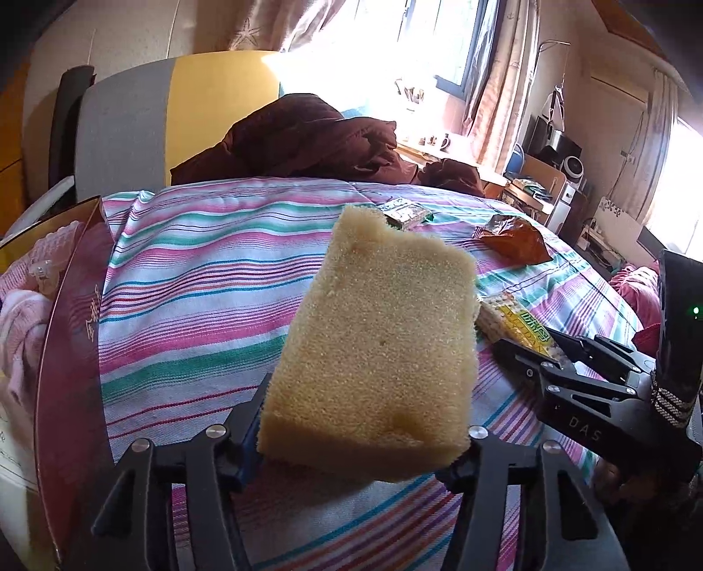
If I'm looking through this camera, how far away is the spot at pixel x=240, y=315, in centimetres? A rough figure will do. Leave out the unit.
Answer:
16
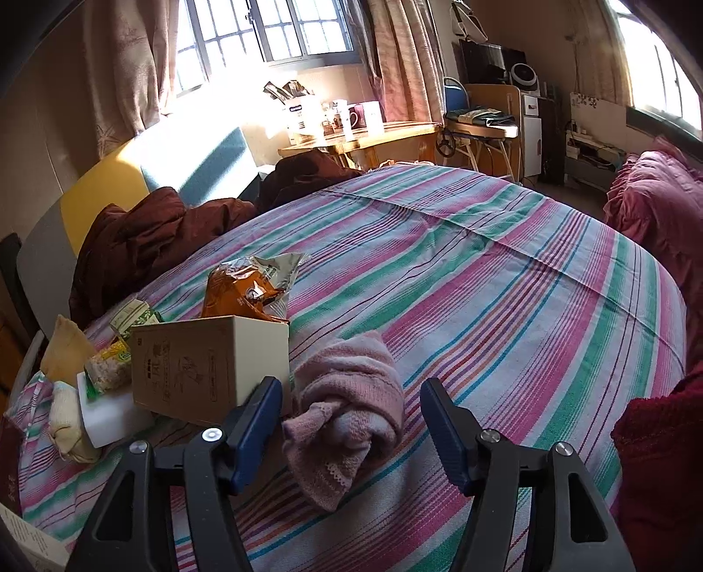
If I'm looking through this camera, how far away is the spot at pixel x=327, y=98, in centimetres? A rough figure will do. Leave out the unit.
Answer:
100
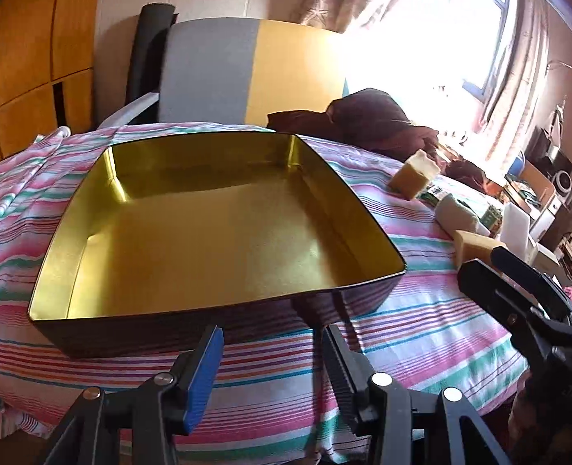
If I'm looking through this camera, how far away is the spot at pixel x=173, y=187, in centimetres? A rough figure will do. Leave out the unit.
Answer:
30
